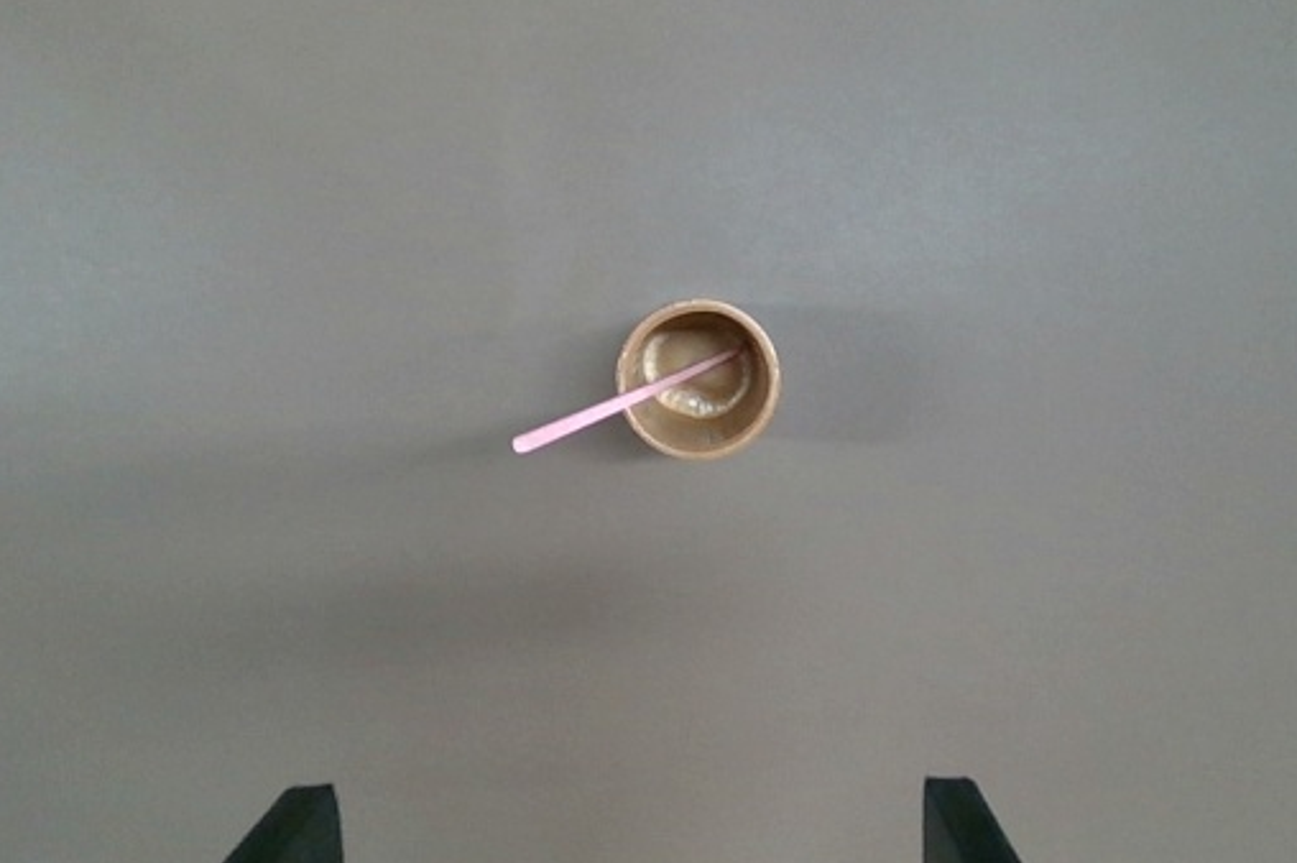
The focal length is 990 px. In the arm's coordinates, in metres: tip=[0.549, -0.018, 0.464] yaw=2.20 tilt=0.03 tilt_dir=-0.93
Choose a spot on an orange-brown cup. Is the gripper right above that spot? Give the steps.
Orange-brown cup: pixel (705, 420)
Spot straight below the gripper: (697, 447)
Error right in the image ≈ 0.006 m
Error up in the image ≈ 0.022 m
Image right, in the arm's axes = (cos(yaw), sin(yaw)) = (cos(2.20), sin(2.20)) = (-0.589, 0.808)
Image up, in the arm's axes = (-sin(yaw), cos(yaw)) = (-0.808, -0.589)
Move = error right * image right + error up * image up = 0.006 * (-0.589, 0.808) + 0.022 * (-0.808, -0.589) = (-0.021, -0.008) m
Target = tip + move = (0.549, -0.018) + (-0.021, -0.008) = (0.528, -0.026) m
Length of the move = sqrt((-0.021)^2 + (-0.008)^2) = 0.022 m
Lined up (within 0.02 m)? 0.022 >= 0.02, so no
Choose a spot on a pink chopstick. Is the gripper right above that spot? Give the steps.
Pink chopstick: pixel (616, 407)
Spot straight below the gripper: (697, 447)
Error right in the image ≈ -0.036 m
Error up in the image ≈ 0.037 m
Image right, in the arm's axes = (cos(yaw), sin(yaw)) = (cos(2.20), sin(2.20)) = (-0.589, 0.808)
Image up, in the arm's axes = (-sin(yaw), cos(yaw)) = (-0.808, -0.589)
Move = error right * image right + error up * image up = -0.036 * (-0.589, 0.808) + 0.037 * (-0.808, -0.589) = (-0.009, -0.051) m
Target = tip + move = (0.549, -0.018) + (-0.009, -0.051) = (0.540, -0.069) m
Length of the move = sqrt((-0.009)^2 + (-0.051)^2) = 0.052 m
Lined up (within 0.02 m)? 0.052 >= 0.02, so no
